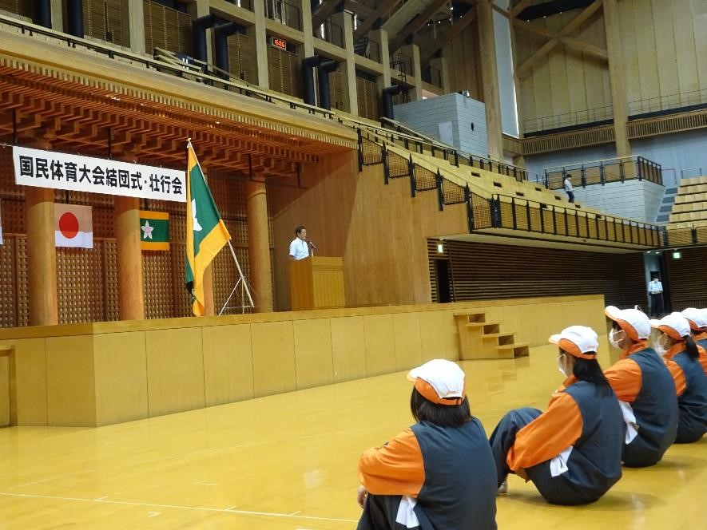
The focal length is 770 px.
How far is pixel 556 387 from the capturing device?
7.75 meters

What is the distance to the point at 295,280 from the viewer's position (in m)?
11.9

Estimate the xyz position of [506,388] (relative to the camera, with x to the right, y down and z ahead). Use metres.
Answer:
(1.60, 1.29, 8.04)

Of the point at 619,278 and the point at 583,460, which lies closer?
the point at 583,460

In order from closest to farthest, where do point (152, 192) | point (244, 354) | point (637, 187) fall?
point (244, 354) → point (152, 192) → point (637, 187)

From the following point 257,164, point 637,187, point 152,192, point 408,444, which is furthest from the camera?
point 637,187

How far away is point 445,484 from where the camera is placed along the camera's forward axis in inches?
97.1

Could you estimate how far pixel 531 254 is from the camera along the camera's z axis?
20018 millimetres

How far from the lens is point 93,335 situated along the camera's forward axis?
7100mm

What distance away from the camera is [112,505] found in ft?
12.5

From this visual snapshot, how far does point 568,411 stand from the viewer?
327 centimetres

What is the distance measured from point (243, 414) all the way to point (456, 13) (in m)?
22.6

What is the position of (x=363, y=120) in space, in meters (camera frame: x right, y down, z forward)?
(0.29, -3.99, 21.09)

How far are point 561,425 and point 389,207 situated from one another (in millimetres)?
11861

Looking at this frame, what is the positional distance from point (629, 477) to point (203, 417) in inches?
175

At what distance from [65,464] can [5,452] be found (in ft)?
3.18

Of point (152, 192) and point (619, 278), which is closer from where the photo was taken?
point (152, 192)

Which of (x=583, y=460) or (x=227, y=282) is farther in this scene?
(x=227, y=282)

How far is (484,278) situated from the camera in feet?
58.3

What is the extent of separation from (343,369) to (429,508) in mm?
7793

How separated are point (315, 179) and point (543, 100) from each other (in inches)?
589

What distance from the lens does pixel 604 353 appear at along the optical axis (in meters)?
11.3

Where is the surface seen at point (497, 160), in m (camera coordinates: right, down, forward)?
(4.42, -3.21, 23.61)
